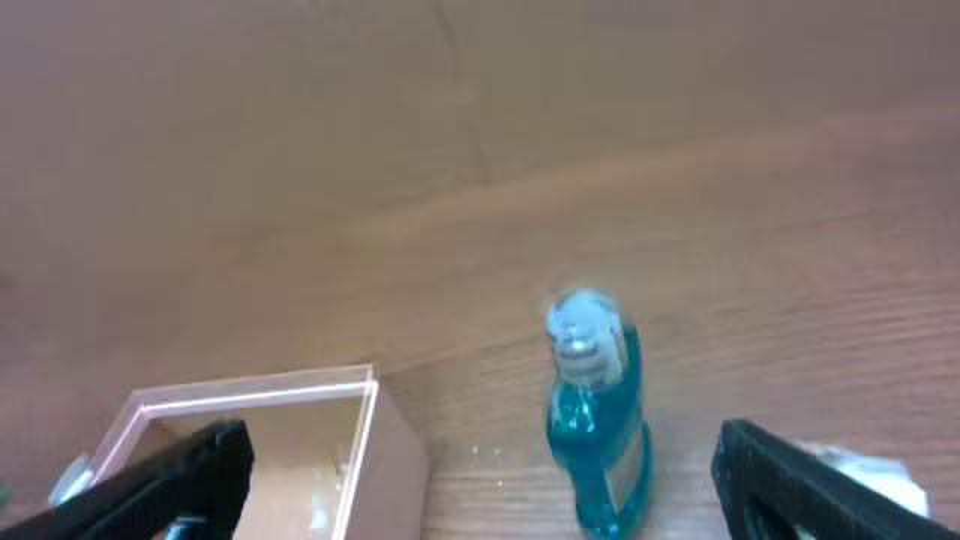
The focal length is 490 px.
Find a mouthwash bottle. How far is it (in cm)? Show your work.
Location: (597, 432)
Endpoints: (546, 419), (640, 409)
Span in the image = √((640 − 546)² + (419 − 409)²) = 95 px
Physical span ≈ 4.3 cm
Depth = focal length × physical span ÷ span in the image = 490 × 4.3 ÷ 95 = 22.2 cm
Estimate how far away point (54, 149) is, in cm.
62.4
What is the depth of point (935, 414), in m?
0.29
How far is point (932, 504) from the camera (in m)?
0.26
